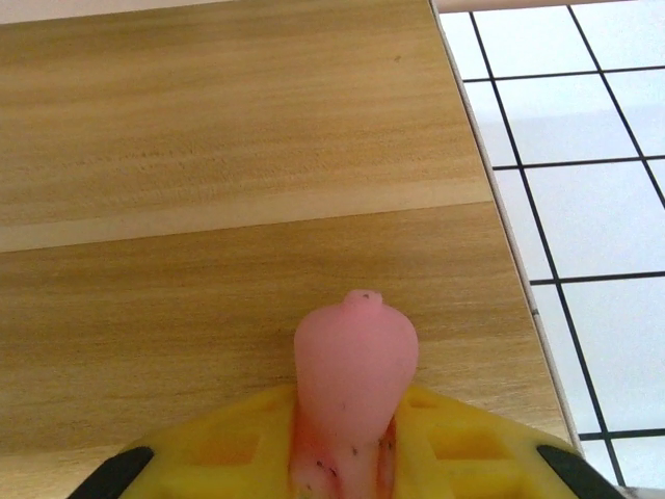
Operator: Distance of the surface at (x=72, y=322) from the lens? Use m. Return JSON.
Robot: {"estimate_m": 0.118}
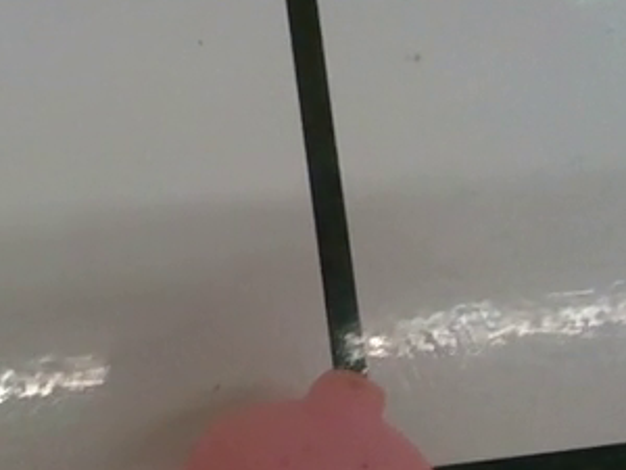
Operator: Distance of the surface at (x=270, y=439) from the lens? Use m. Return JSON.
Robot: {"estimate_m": 0.079}
